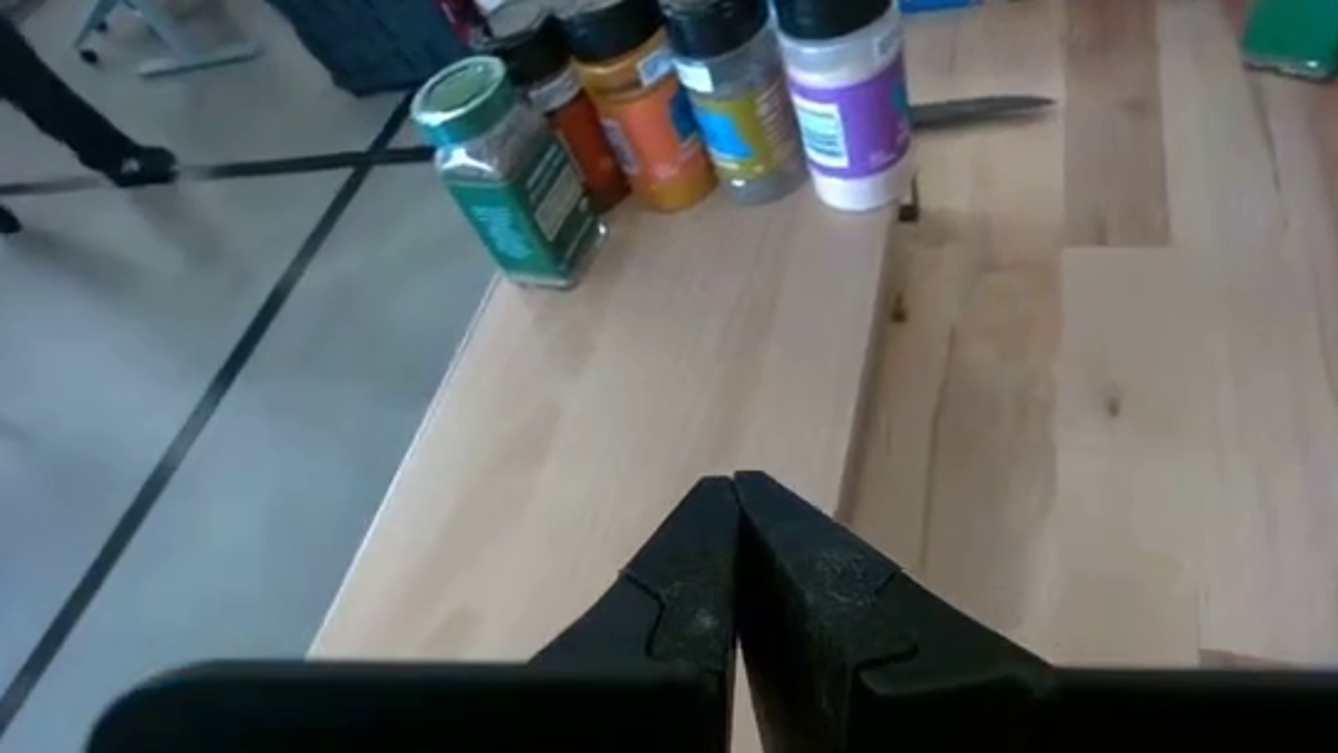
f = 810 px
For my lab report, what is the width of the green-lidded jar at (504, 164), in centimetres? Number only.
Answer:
5.6
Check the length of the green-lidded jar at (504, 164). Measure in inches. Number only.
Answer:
4.2
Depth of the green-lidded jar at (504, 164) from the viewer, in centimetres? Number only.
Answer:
34.3
